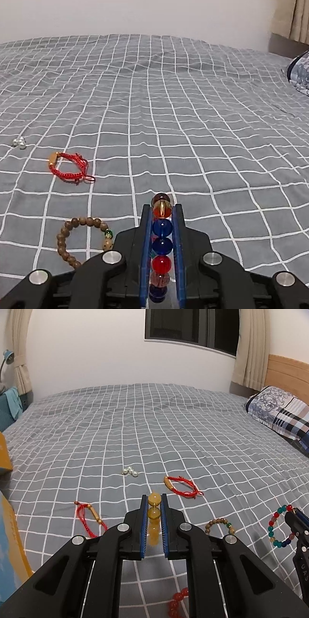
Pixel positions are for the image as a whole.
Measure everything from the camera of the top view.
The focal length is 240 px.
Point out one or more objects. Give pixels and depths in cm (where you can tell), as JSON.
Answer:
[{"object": "grey checked bed", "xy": [235, 142], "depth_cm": 38.8}, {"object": "multicoloured glass bead bracelet", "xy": [161, 242]}]

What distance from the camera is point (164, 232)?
108 millimetres

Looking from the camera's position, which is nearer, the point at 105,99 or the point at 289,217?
the point at 289,217

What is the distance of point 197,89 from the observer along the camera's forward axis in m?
0.652

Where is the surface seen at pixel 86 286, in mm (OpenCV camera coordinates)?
(-22, 41, 64)

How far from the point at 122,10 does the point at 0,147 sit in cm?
94.5

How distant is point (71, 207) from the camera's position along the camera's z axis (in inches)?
9.60

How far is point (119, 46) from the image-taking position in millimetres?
913

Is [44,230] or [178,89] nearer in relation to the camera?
[44,230]

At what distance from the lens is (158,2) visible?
3.174 ft

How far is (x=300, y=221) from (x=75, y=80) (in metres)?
0.679

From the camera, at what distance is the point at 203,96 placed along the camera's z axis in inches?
23.96

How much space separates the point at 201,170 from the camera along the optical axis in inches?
12.36

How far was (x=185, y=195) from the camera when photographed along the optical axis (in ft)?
0.896

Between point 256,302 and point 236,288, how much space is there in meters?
0.011

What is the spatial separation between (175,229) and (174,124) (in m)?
0.361

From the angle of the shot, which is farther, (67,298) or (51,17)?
(51,17)

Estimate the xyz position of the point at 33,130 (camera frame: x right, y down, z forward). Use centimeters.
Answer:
(-21.9, -4.3, 38.7)
